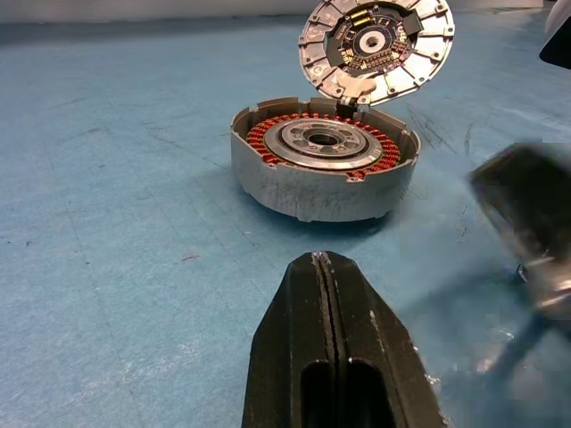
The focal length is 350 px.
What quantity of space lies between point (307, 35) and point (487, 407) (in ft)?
0.731

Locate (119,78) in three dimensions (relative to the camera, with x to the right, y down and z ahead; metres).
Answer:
(-0.143, -0.119, 0.296)

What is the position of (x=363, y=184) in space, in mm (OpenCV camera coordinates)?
(32, -14, 145)

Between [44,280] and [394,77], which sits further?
[394,77]

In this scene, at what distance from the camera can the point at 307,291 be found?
77 millimetres

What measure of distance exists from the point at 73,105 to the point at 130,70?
0.081m

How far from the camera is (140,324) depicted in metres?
0.126

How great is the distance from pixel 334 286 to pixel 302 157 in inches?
3.70

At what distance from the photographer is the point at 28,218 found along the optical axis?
16.2 cm

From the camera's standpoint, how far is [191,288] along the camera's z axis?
139 millimetres

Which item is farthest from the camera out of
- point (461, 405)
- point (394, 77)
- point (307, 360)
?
point (394, 77)

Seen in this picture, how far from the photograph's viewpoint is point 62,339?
11.9 cm

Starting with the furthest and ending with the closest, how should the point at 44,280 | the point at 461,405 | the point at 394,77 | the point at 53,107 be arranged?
1. the point at 53,107
2. the point at 394,77
3. the point at 44,280
4. the point at 461,405

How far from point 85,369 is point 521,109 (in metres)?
0.358

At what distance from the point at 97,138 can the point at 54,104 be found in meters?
0.068

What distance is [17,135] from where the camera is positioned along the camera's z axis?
0.216m

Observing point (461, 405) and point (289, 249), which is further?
point (289, 249)

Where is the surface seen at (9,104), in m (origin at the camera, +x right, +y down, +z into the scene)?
(-0.199, -0.081, 0.247)

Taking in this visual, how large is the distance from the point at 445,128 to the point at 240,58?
0.219m

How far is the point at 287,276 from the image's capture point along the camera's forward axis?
0.085 m

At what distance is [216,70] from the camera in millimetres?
326

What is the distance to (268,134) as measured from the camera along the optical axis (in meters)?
0.182

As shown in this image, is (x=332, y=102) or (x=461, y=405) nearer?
(x=461, y=405)
